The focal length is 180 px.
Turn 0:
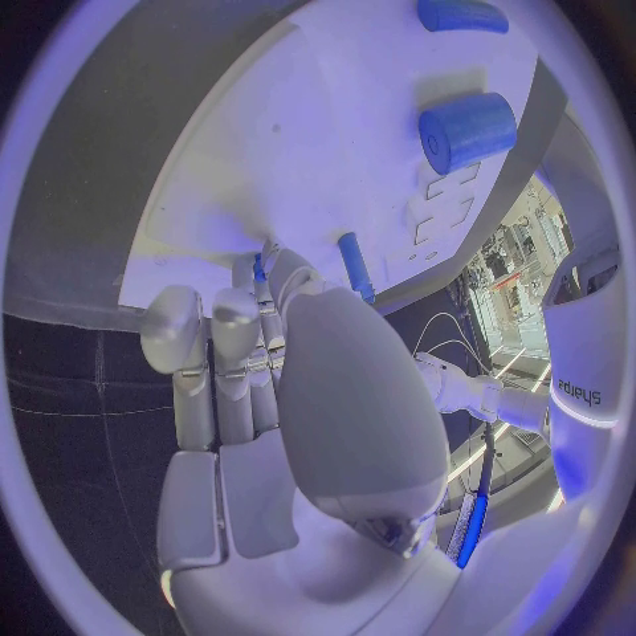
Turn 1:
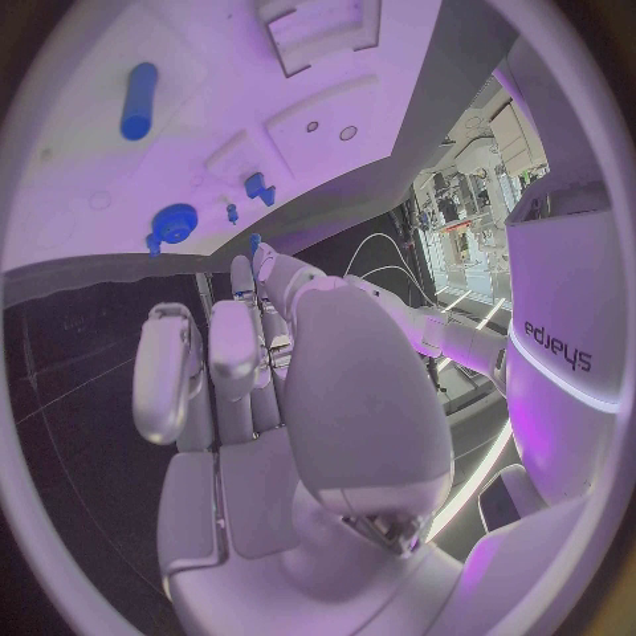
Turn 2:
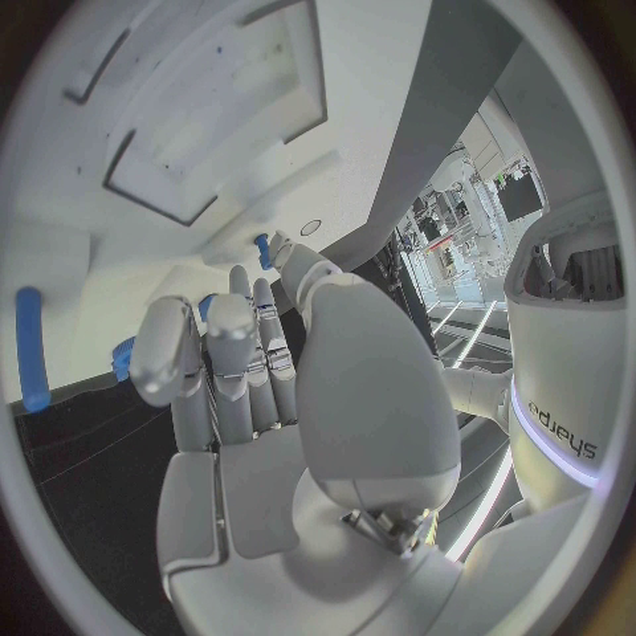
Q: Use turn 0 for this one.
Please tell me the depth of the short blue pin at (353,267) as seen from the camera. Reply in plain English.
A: The distance from the camera to the short blue pin at (353,267) is 5.4 inches.
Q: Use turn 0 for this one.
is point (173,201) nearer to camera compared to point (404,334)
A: yep
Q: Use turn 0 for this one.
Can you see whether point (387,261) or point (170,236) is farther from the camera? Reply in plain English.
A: Of point (387,261) and point (170,236), the more distant from the viewpoint is point (387,261).
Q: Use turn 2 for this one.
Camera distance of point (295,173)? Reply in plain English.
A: Point (295,173) is at a depth of 3.5 inches.
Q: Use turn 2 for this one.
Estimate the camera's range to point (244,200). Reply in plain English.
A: The z-distance from the camera to point (244,200) is 3.5 inches.
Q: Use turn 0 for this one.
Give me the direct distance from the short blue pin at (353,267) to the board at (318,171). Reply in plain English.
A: The 3D distance between the short blue pin at (353,267) and the board at (318,171) comes to 2.5 inches.
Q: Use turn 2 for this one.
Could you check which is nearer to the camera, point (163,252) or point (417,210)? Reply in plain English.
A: Comparing point (163,252) and point (417,210), the smaller distance from the camera belongs to point (163,252).
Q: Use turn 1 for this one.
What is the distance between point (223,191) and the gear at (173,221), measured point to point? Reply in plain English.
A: In the real scene, point (223,191) and the gear at (173,221) are separated by 2.7 inches, point to point.
